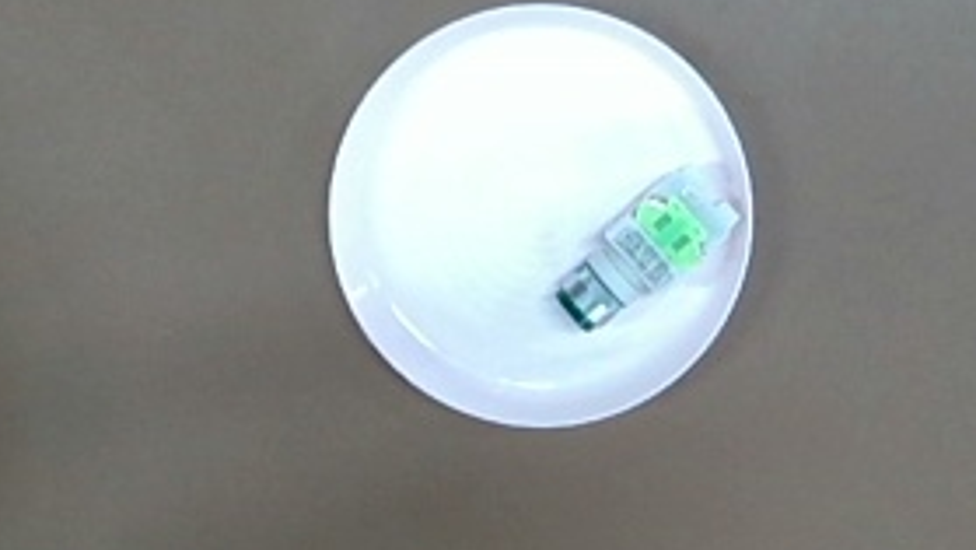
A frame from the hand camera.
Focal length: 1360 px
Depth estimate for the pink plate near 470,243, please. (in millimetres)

approximately 601 millimetres

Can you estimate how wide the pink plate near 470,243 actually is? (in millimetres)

approximately 185 millimetres

